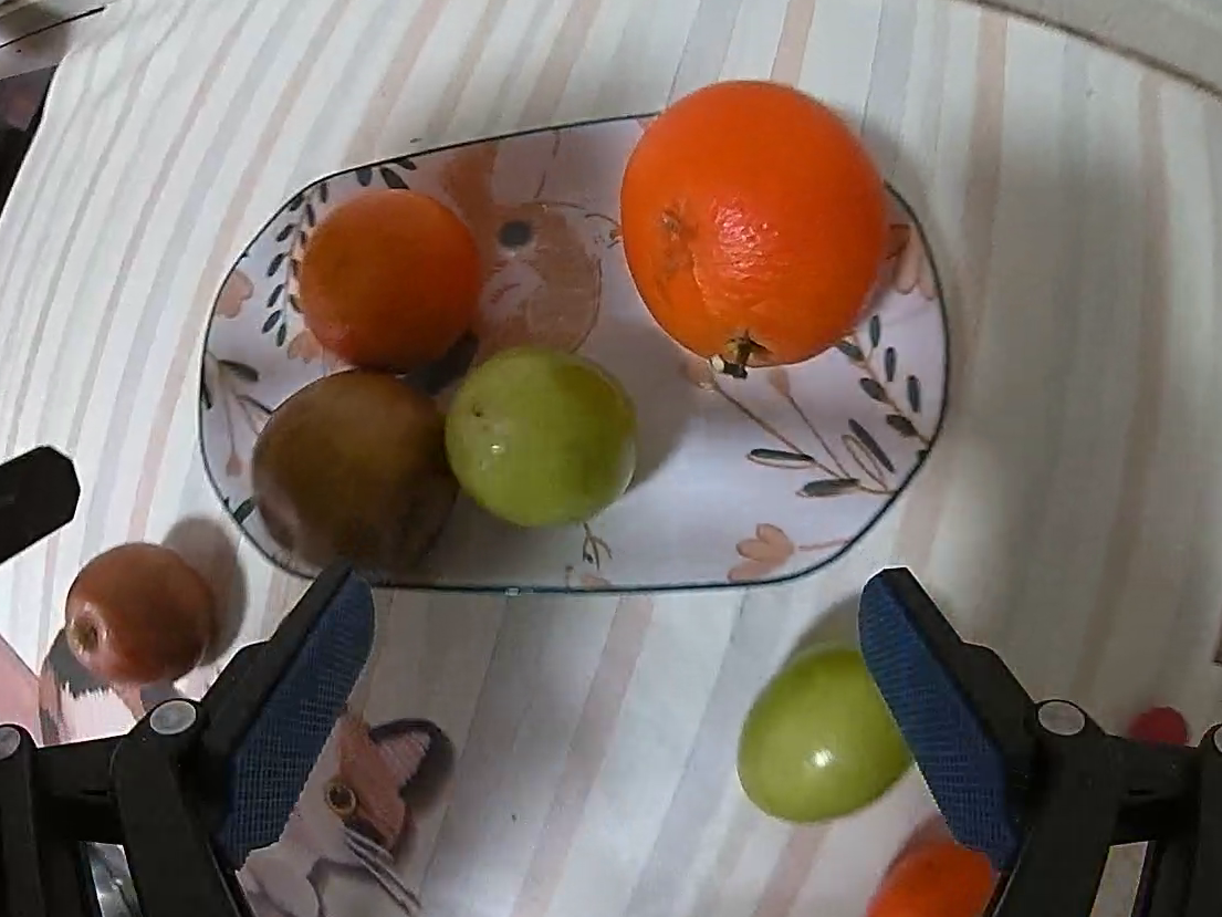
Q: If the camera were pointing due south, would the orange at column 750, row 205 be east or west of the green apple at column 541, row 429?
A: West
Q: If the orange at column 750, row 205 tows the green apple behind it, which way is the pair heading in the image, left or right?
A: Right
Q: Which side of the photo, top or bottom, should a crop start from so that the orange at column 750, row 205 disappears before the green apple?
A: Top
